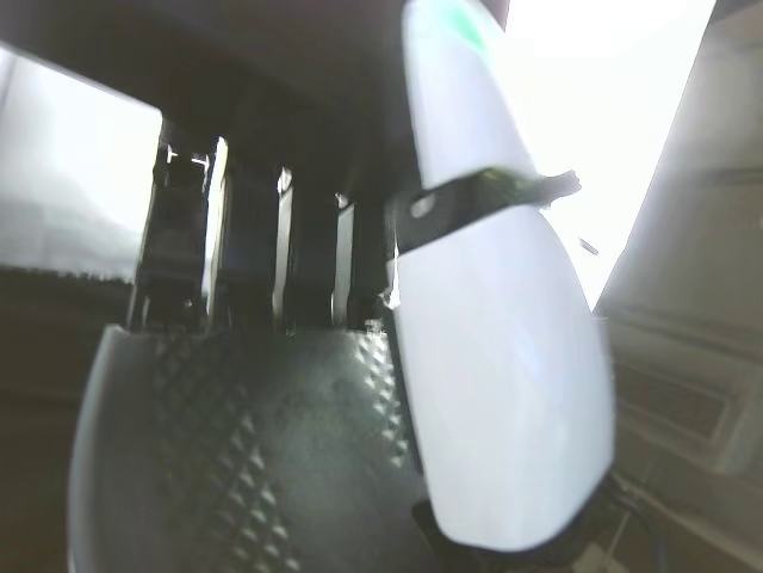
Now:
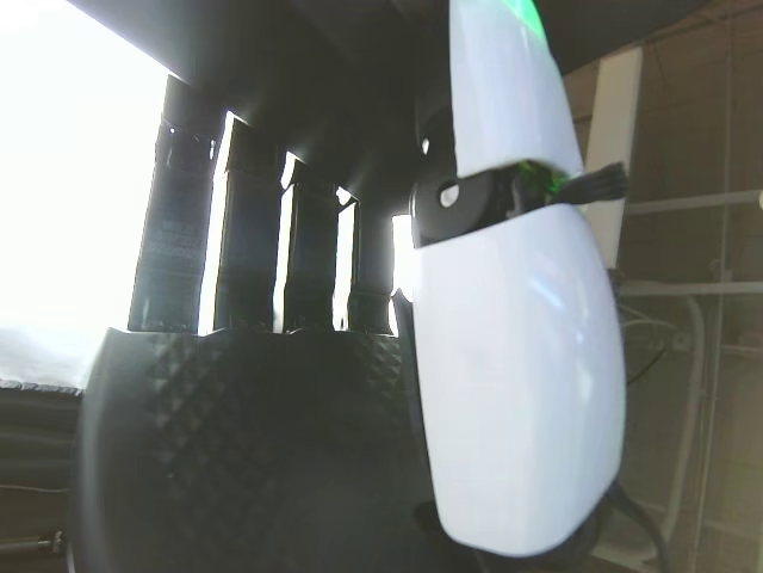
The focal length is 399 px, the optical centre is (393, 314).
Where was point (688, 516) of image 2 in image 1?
out of view
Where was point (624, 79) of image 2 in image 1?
out of view
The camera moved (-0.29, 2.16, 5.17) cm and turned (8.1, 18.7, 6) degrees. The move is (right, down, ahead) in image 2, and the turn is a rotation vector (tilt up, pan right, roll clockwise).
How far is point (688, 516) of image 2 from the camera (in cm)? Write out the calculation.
In image 1: out of view, so can't triangulate
Depth by eye: about 181.7 cm
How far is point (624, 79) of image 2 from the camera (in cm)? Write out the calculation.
In image 1: out of view, so can't triangulate
Depth by eye: about 207.6 cm
